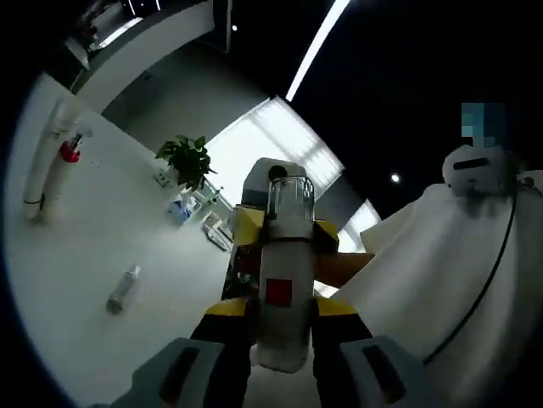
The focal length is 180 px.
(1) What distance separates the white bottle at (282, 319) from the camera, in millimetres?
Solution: 86 mm.
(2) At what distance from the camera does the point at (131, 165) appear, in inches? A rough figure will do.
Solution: 24 in.
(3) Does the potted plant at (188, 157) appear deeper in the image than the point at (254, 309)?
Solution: Yes.
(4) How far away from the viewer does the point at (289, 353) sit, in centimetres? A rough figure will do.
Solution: 8 cm.
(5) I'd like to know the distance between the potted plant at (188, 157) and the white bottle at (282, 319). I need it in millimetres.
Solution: 1039 mm.
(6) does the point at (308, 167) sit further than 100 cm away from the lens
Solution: Yes.
